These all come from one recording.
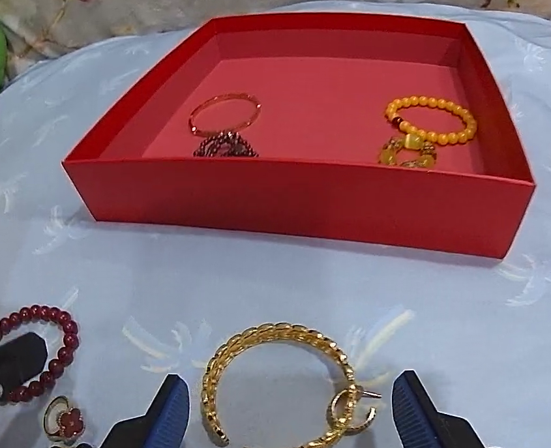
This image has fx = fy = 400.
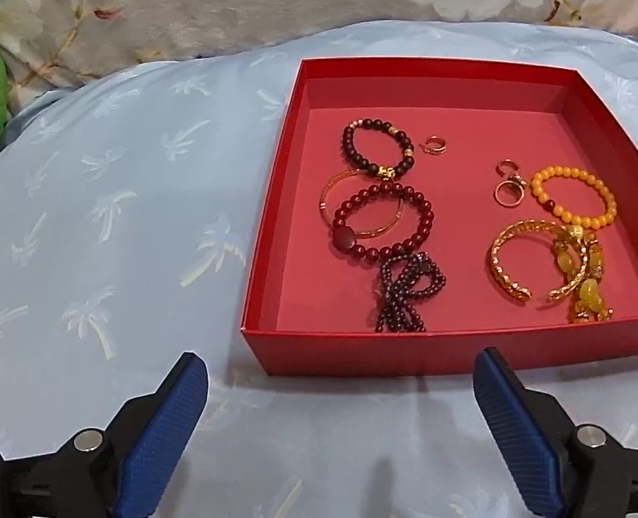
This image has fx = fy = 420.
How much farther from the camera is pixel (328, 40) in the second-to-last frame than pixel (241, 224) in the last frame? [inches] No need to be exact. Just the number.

3

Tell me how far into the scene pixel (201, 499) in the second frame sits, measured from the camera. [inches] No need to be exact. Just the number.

6

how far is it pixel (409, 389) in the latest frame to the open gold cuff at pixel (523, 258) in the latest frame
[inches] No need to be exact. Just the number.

4

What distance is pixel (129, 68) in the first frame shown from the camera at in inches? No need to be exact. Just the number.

16

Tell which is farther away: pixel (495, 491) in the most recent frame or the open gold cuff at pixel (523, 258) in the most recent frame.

open gold cuff at pixel (523, 258) in the most recent frame

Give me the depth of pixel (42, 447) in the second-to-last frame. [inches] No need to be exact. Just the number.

5

